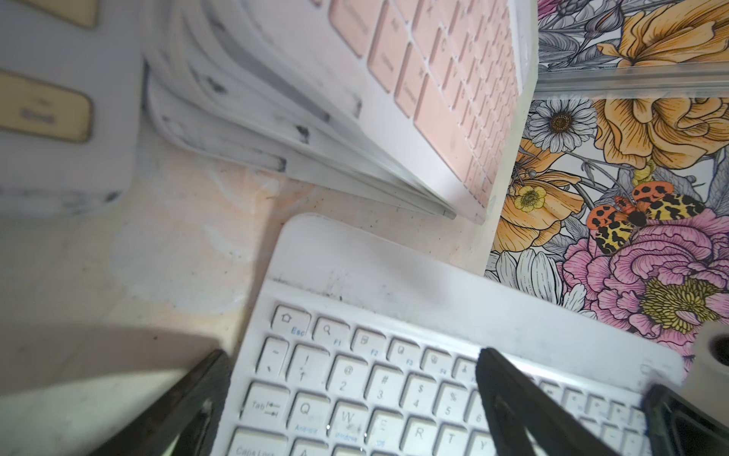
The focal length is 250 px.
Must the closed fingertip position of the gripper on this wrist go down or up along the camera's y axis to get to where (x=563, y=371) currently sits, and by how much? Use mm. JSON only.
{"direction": "down", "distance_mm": 28}

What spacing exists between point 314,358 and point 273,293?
2.9cm

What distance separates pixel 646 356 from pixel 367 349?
179 mm

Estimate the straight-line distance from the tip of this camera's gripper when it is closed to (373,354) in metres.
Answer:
0.013

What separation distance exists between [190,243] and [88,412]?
0.047 meters

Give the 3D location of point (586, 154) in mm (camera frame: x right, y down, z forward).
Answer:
(490, -132, 543)

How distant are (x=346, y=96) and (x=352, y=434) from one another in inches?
4.77

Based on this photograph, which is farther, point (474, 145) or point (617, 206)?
point (617, 206)

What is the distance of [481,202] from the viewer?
0.647ft

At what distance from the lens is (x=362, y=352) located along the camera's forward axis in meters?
0.105

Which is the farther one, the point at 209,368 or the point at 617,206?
the point at 617,206

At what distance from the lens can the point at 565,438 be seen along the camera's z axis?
0.193 feet

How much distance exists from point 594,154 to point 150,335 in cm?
74.3

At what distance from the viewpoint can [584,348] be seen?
0.143 metres

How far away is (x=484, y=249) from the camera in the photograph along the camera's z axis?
480 mm

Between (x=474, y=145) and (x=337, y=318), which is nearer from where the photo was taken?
(x=337, y=318)

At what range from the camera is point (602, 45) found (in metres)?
0.460

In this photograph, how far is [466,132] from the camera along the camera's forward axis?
0.135m

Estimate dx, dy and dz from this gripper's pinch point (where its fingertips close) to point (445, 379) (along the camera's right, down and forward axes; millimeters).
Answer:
(40, 17, 21)

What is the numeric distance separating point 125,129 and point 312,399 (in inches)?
4.05

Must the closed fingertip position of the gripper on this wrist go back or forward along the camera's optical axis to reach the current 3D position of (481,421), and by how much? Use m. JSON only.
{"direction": "forward", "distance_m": 0.030}

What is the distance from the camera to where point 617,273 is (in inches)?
19.83

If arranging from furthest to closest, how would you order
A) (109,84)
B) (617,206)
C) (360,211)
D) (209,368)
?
(617,206) > (360,211) > (209,368) > (109,84)

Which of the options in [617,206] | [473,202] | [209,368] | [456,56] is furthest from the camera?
[617,206]

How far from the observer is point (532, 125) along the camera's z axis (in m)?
0.602

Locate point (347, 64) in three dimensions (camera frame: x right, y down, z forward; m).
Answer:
(-0.002, -0.035, 0.061)

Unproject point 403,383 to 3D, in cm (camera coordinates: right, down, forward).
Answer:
(2.0, 6.6, 11.1)
